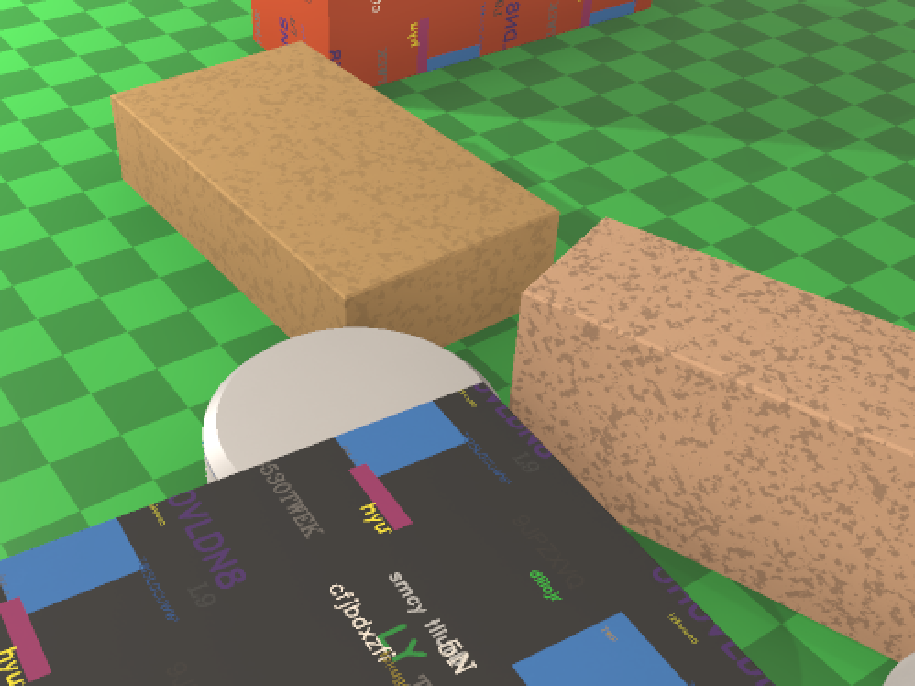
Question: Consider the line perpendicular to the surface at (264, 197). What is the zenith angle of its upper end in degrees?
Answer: 0°

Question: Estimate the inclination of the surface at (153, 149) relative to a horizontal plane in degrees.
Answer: 90°

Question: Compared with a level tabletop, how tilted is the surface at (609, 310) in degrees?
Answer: 0°

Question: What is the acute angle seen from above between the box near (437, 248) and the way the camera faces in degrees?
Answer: 41°

